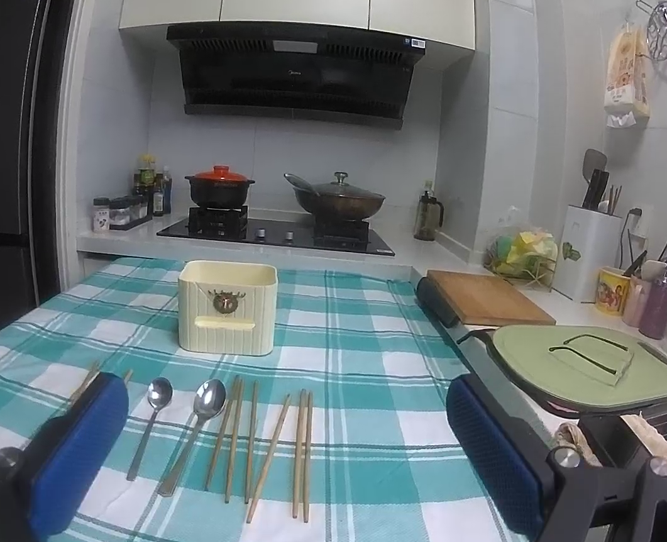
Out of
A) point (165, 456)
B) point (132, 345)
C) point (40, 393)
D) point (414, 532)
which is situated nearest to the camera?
point (414, 532)

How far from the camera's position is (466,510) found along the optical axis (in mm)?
329

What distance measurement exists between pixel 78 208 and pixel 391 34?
1.146m

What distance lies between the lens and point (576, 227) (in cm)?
90.0

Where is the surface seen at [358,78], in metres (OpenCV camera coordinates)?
(0.108, -0.704, 1.296)

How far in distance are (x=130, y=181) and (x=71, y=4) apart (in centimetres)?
74.8

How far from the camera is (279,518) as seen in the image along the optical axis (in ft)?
1.011

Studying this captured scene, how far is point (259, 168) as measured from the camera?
60.51 inches

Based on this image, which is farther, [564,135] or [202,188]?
[202,188]

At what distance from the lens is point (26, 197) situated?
893 millimetres

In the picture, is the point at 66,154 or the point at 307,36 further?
the point at 307,36

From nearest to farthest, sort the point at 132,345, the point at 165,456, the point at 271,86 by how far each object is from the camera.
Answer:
the point at 165,456
the point at 132,345
the point at 271,86

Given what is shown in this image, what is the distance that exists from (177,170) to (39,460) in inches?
64.42

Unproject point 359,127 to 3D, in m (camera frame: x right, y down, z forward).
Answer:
(0.116, -0.587, 1.513)

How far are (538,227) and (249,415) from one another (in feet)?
3.153

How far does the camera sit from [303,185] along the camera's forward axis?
1086 mm

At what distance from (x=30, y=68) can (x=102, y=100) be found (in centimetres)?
28.7

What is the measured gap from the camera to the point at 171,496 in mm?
306

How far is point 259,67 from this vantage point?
49.40 inches

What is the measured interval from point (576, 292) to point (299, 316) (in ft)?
2.412

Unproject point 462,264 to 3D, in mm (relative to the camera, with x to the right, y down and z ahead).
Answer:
(405, -19, 1166)

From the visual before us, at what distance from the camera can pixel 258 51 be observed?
1211 millimetres

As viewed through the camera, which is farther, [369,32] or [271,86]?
[271,86]
